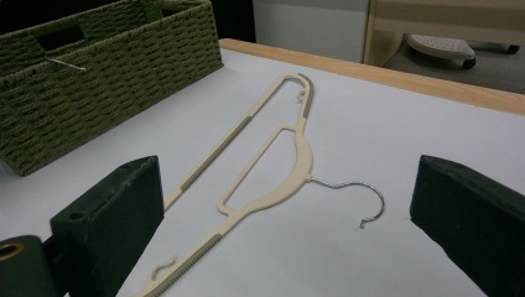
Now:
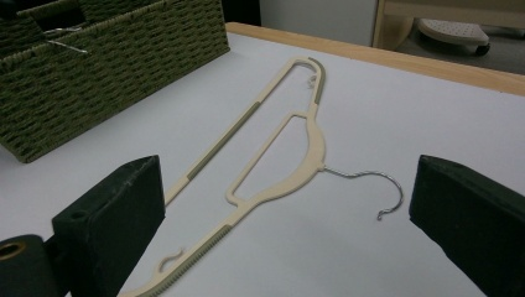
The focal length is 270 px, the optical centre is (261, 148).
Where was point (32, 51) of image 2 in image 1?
[33, 69]
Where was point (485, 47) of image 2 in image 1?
[472, 61]
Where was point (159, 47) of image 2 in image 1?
[154, 64]
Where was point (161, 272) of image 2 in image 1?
[154, 280]
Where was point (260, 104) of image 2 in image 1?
[251, 118]
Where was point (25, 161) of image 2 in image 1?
[22, 174]
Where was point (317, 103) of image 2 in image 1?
[306, 117]
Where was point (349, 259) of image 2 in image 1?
[333, 265]
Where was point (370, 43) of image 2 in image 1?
[361, 58]
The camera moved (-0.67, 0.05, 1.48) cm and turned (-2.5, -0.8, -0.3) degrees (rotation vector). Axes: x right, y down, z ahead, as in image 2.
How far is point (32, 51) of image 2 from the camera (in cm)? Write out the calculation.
Match in image 1: (33, 69)
Lens distortion: small
With the camera's turn undone = (33, 69) rotated by (2.5, 0.8, 0.3) degrees = (37, 56)
Parallax in x = 37 - 32 = 5 px, too small to triangulate
Depth by eye ~ 31.0 cm
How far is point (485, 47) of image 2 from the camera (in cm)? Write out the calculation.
Match in image 1: (472, 61)
Lens distortion: small
With the camera's turn undone = (472, 61) rotated by (2.5, 0.8, 0.3) degrees = (482, 48)
Parallax in x = 482 - 485 = -3 px, too small to triangulate
Depth by eye ~ 151.3 cm
